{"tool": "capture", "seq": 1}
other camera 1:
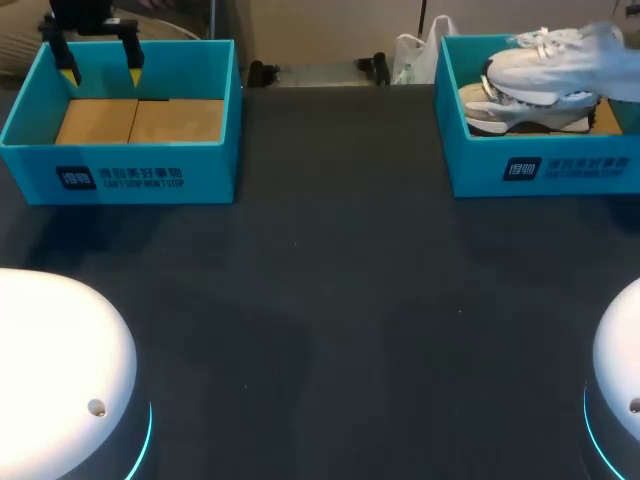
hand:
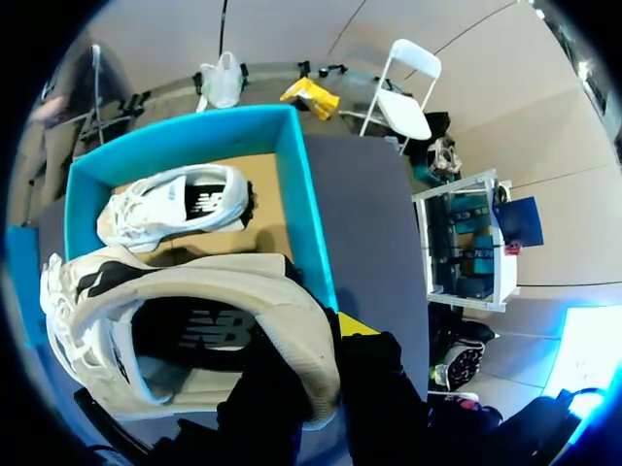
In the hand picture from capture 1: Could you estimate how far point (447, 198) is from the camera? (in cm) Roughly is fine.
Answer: 117
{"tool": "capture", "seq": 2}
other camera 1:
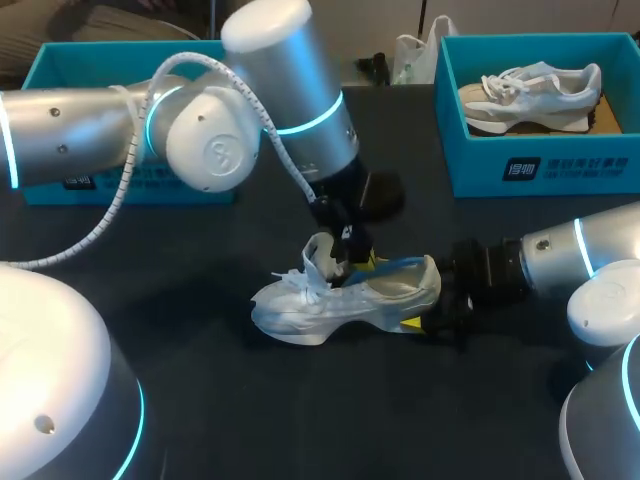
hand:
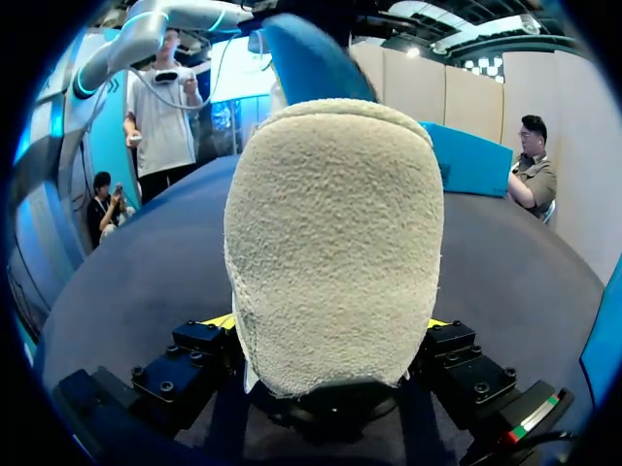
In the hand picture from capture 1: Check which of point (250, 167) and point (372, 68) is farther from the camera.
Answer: point (372, 68)
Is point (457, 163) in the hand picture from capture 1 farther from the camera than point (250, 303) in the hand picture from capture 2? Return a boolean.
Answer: True
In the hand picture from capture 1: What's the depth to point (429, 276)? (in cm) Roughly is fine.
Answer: 138
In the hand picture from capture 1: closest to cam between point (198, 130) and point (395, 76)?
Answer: point (198, 130)
